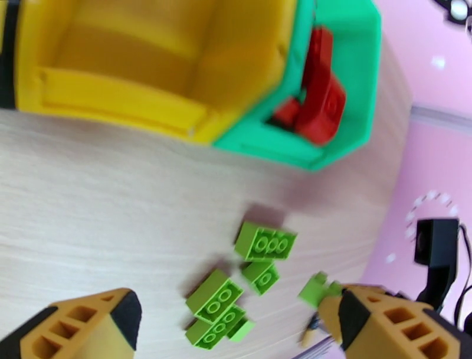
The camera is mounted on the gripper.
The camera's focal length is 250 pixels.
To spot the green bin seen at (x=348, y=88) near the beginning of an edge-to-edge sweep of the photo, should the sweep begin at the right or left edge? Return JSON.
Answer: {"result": "right"}
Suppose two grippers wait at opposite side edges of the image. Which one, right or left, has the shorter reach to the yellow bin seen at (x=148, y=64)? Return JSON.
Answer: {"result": "left"}
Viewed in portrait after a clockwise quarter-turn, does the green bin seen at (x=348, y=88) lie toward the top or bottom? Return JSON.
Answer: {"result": "bottom"}
